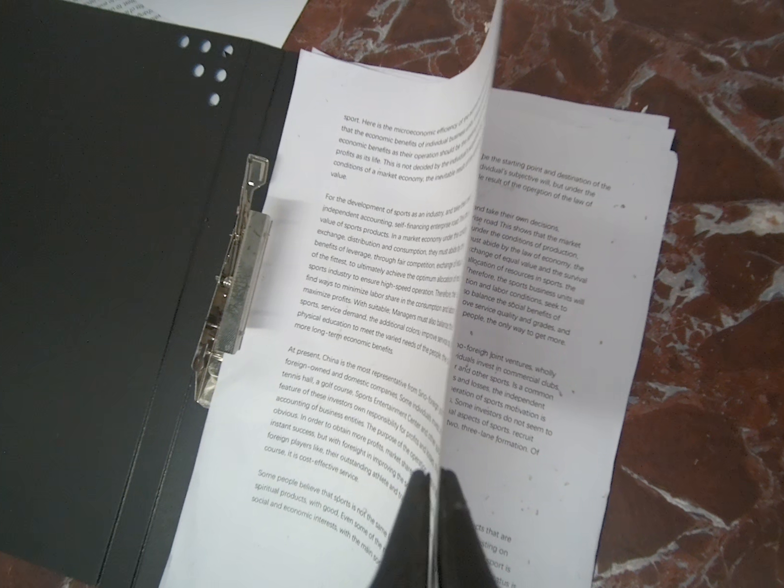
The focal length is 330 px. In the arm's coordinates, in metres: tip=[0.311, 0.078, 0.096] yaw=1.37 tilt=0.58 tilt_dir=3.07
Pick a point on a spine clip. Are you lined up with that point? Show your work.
Spine clip: at (235, 285)
Going straight down, the gripper lands at: (438, 415)
Error right in the image ≈ -0.101 m
Error up in the image ≈ 0.063 m
Image right, in the arm's axes = (cos(yaw), sin(yaw)) = (cos(1.37), sin(1.37)) = (0.199, 0.980)
Image up, in the arm's axes = (-sin(yaw), cos(yaw)) = (-0.980, 0.199)
Move = error right × image right + error up × image up = -0.101 × (0.199, 0.980) + 0.063 × (-0.980, 0.199) = (-0.082, -0.086) m
New position = tip + move = (0.311, 0.078) + (-0.082, -0.086) = (0.229, -0.008) m
Length of the move = √((-0.082)² + (-0.086)²) = 0.119 m
Lined up (within 0.02 m)? 0.119 ≥ 0.02, so no
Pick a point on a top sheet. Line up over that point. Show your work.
Top sheet: at (377, 306)
Going straight down, the gripper lands at: (438, 415)
Error right in the image ≈ -0.034 m
Error up in the image ≈ 0.054 m
Image right, in the arm's axes = (cos(yaw), sin(yaw)) = (cos(1.37), sin(1.37)) = (0.199, 0.980)
Image up, in the arm's axes = (-sin(yaw), cos(yaw)) = (-0.980, 0.199)
Move = error right × image right + error up × image up = -0.034 × (0.199, 0.980) + 0.054 × (-0.980, 0.199) = (-0.060, -0.023) m
New position = tip + move = (0.311, 0.078) + (-0.060, -0.023) = (0.251, 0.055) m
Length of the move = √((-0.060)² + (-0.023)²) = 0.064 m
Already lined up (within 0.02 m)? 0.064 ≥ 0.02, so no
